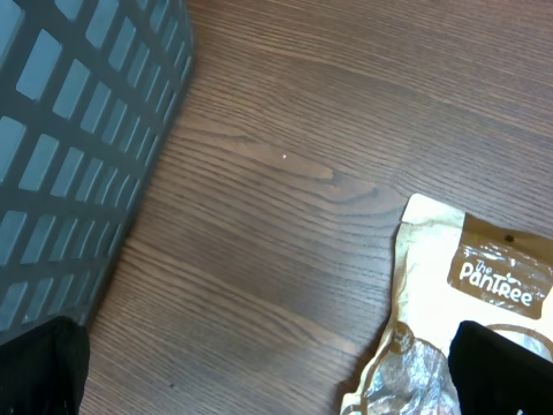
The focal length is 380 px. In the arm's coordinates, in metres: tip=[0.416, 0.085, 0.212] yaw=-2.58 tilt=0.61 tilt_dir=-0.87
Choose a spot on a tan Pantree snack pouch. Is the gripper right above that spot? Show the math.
Tan Pantree snack pouch: pixel (486, 274)
Spot straight below the gripper: (284, 287)
Error right in the picture ≈ 0.150 m
Error up in the picture ≈ 0.013 m
Picture right, in the arm's axes = (cos(yaw), sin(yaw)) = (cos(-2.58), sin(-2.58)) = (-0.846, -0.533)
Picture up, in the arm's axes = (-sin(yaw), cos(yaw)) = (0.533, -0.846)
Move = error right × picture right + error up × picture up = 0.150 × (-0.846, -0.533) + 0.013 × (0.533, -0.846) = (-0.120, -0.091) m
Target = tip + move = (0.416, 0.085) + (-0.120, -0.091) = (0.296, -0.006) m
Distance to move = √((-0.120)² + (-0.091)²) = 0.151 m
Lined up (within 0.02 m)? 0.151 ≥ 0.02, so no
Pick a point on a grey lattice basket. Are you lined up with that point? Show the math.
Grey lattice basket: pixel (38, 82)
Spot straight below the gripper: (284, 287)
Error right in the picture ≈ -0.093 m
Error up in the picture ≈ 0.090 m
Picture right, in the arm's axes = (cos(yaw), sin(yaw)) = (cos(-2.58), sin(-2.58)) = (-0.846, -0.533)
Picture up, in the arm's axes = (-sin(yaw), cos(yaw)) = (0.533, -0.846)
Move = error right × picture right + error up × picture up = -0.093 × (-0.846, -0.533) + 0.090 × (0.533, -0.846) = (0.127, -0.027) m
Target = tip + move = (0.416, 0.085) + (0.127, -0.027) = (0.543, 0.058) m
Distance to move = √(0.127² + (-0.027)²) = 0.130 m
Lined up (within 0.02 m)? 0.130 ≥ 0.02, so no
